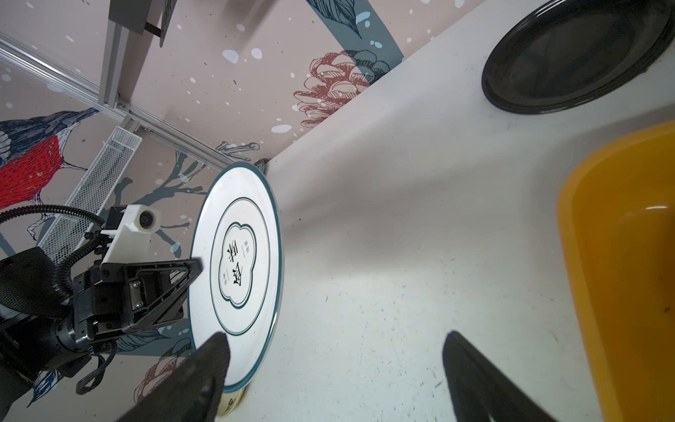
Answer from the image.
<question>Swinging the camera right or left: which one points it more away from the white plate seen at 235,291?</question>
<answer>right</answer>
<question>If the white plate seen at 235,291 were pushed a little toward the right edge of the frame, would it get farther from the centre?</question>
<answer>no</answer>
